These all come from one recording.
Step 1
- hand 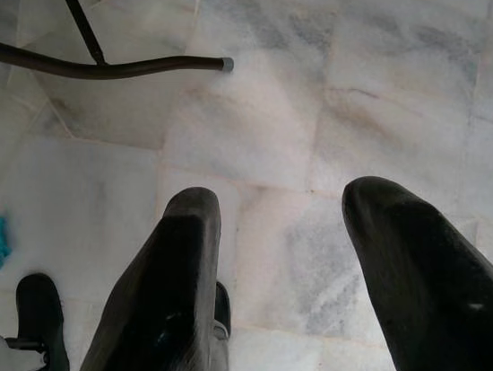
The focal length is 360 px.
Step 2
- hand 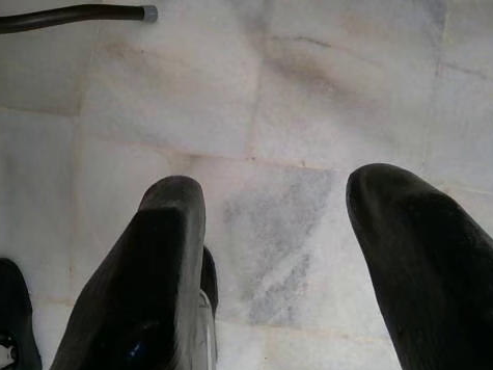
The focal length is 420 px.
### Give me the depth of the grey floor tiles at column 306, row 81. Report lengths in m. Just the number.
0.678

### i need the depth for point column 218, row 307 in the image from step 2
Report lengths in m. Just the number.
0.652

